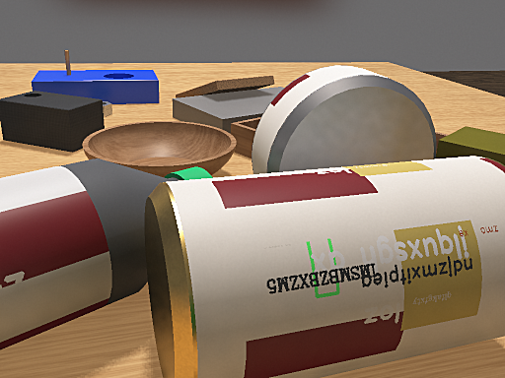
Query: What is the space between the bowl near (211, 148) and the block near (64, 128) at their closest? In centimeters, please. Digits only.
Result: 4.0
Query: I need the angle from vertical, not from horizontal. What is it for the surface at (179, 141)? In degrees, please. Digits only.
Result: 43
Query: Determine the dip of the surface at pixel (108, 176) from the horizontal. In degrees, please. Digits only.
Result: 21
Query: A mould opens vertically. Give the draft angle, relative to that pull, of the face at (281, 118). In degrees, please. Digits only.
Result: 31
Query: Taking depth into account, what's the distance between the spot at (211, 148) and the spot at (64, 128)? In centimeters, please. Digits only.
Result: 11.1
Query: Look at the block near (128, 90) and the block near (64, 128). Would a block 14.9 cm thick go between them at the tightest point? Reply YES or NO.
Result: NO.
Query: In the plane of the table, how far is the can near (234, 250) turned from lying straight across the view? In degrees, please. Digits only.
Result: 18
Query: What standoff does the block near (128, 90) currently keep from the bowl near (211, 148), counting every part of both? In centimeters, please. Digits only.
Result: 16.8
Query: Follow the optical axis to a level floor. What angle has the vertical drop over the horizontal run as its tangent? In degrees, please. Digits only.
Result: 23
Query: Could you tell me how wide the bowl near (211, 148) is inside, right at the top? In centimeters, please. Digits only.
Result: 8.8
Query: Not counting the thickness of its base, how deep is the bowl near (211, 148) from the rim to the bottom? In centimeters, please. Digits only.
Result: 2.0
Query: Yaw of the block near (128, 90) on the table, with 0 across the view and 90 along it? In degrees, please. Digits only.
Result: 15
